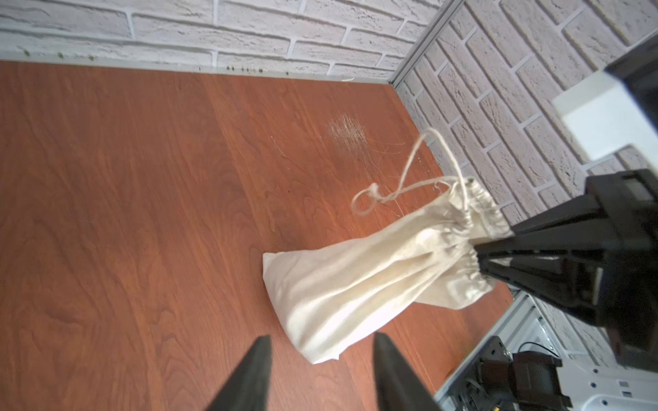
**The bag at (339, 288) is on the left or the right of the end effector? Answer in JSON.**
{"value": "right"}

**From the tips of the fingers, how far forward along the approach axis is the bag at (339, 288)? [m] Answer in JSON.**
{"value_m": 0.088}

